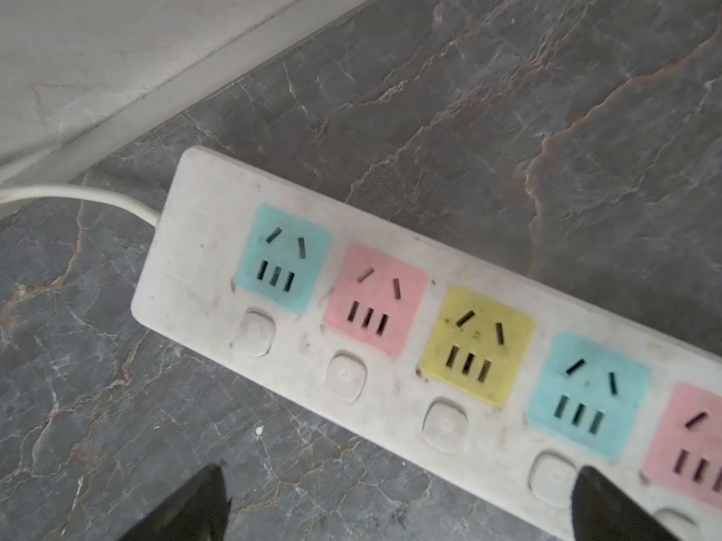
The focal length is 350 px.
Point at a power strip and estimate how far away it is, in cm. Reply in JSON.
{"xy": [399, 368], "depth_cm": 14.0}
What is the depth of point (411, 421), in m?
0.139
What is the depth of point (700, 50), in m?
0.148
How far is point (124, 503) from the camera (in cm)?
18.6
